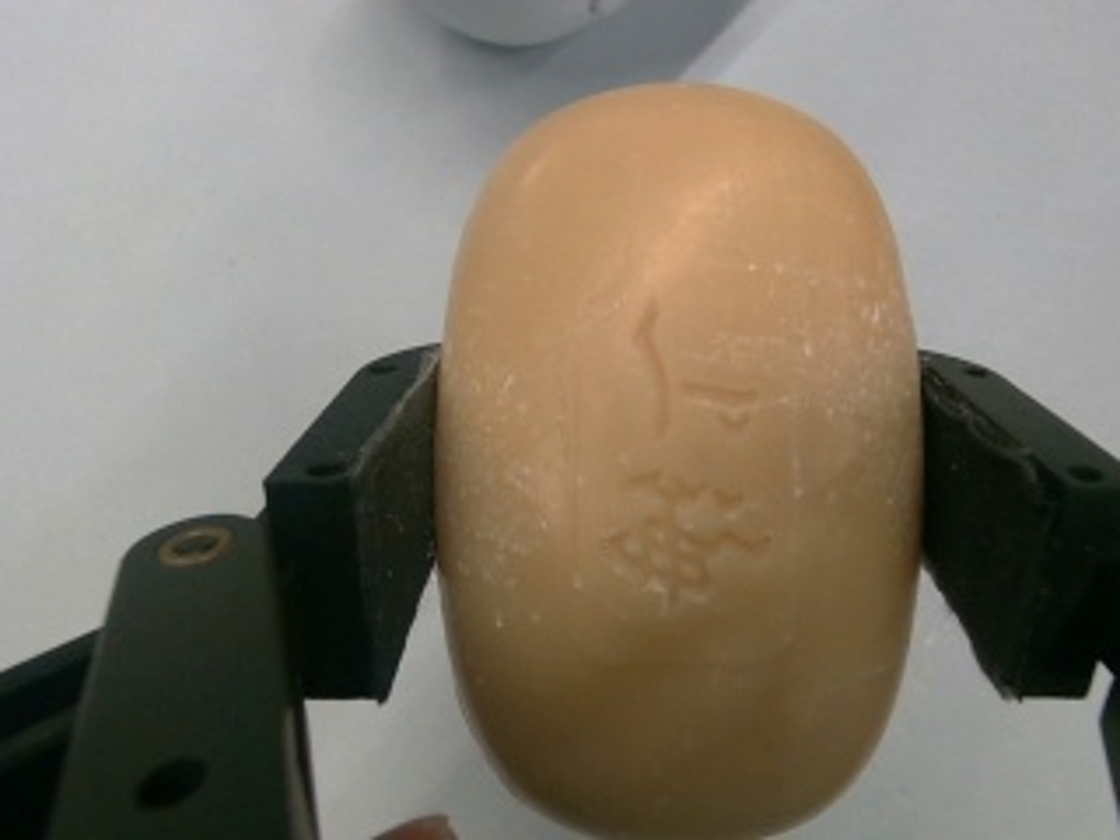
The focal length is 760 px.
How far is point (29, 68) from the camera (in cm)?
21.6
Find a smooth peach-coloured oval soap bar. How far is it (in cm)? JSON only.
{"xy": [680, 421], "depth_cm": 7.8}
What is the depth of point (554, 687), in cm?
8.0
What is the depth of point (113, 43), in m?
0.218
